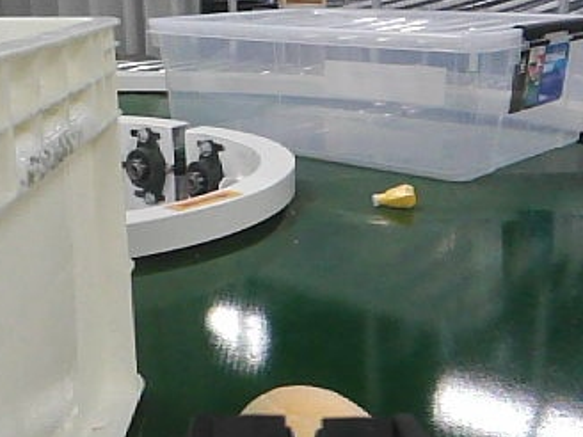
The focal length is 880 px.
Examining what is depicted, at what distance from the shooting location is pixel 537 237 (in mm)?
848

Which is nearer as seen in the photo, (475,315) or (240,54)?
(475,315)

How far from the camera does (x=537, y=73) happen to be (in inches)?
43.97

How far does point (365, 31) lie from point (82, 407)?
0.781m

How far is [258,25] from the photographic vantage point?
1284mm

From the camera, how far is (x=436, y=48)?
1060mm

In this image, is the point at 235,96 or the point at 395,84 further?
the point at 235,96

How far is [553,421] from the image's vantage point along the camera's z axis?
0.506 metres

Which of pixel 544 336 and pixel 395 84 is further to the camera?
pixel 395 84

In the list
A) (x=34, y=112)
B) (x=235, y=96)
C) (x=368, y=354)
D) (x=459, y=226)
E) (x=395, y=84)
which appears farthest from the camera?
(x=235, y=96)

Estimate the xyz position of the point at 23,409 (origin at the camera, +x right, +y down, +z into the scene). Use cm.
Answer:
(-11.7, 8.4, 38.3)

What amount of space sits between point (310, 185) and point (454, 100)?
0.203 m

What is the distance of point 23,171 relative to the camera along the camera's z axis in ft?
1.077

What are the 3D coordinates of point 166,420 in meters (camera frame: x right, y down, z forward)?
(-0.074, 0.120, 0.518)

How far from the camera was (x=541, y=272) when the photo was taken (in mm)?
749

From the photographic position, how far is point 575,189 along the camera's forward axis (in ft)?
3.331

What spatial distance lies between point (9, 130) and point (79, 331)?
0.607 ft

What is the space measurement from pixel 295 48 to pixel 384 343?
702 mm

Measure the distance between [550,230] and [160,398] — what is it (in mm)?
475

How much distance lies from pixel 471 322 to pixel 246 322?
0.169 meters

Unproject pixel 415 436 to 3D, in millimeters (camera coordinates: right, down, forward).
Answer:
(16, 28, 113)

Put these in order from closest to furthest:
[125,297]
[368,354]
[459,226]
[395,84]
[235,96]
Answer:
1. [125,297]
2. [368,354]
3. [459,226]
4. [395,84]
5. [235,96]

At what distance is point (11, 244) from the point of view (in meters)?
0.345
